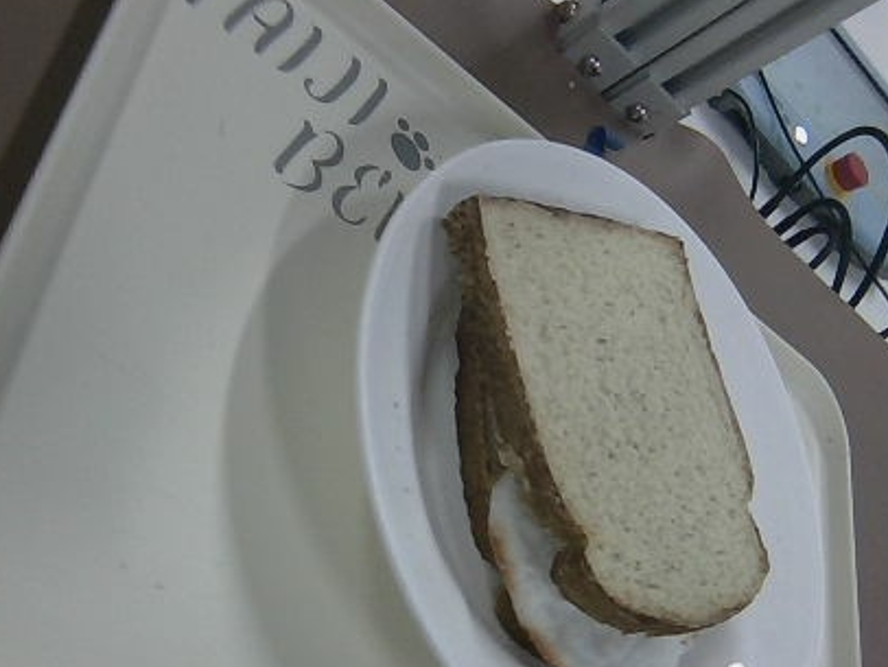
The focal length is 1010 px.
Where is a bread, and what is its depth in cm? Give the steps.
Pixel: (589, 388)
Edge pixels: (558, 210), (635, 631)
Size in the image = sqrt((635 - 558)^2 + (631 - 210)^2) = 428 px
Physical size ≈ 13.2 cm
Distance from the camera = focal length * physical size / size in the image = 1010 * 13.2 / 428 = 31.1 cm
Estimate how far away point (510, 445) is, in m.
0.281
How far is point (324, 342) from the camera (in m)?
0.280
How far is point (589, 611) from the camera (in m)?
0.277
